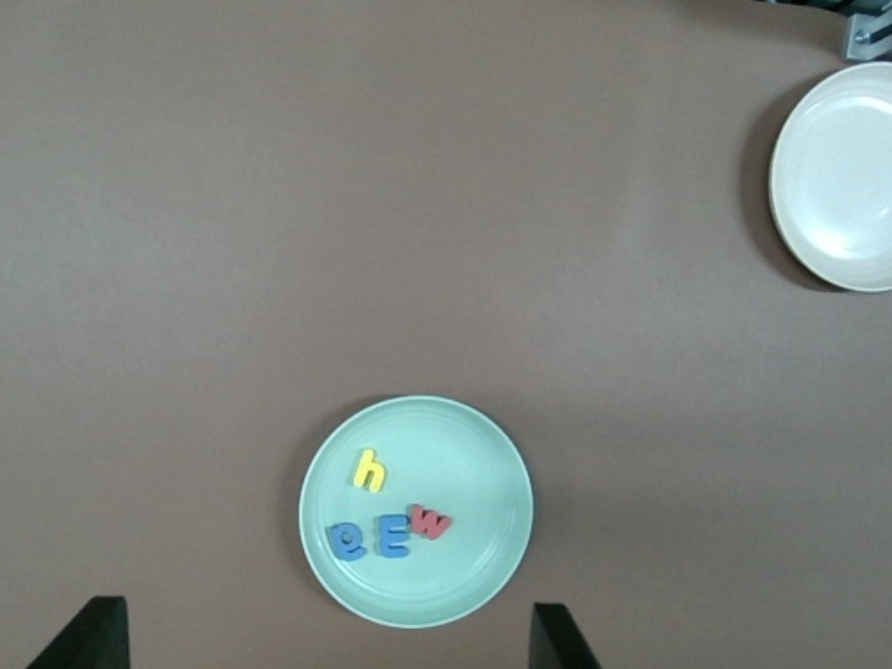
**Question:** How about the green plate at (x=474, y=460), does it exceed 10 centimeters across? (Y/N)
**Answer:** Y

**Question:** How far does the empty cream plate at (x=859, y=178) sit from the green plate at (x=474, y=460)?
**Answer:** 43.7 centimeters

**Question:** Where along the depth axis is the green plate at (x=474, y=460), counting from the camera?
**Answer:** 59.6 centimeters

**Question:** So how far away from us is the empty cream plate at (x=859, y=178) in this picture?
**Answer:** 61.6 centimeters

